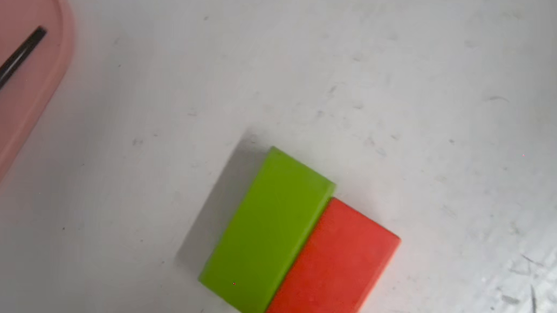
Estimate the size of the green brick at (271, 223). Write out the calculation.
True span ≈ 6.0 cm
Opposite edges: (226, 302), (305, 165)
Span in the image = √((305 − 226)² + (302 − 165)²) = 158 px
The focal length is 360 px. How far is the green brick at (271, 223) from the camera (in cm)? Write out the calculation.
Depth = focal length × true span / span in the image = 360 × 6.0 / 158 = 13.7 cm
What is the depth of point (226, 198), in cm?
17.8
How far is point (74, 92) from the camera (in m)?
0.20
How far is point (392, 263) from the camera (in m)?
0.16
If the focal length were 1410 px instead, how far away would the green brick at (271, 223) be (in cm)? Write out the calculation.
Depth = focal length × true span / span in the image = 1410 × 6.0 / 158 = 53.5 cm
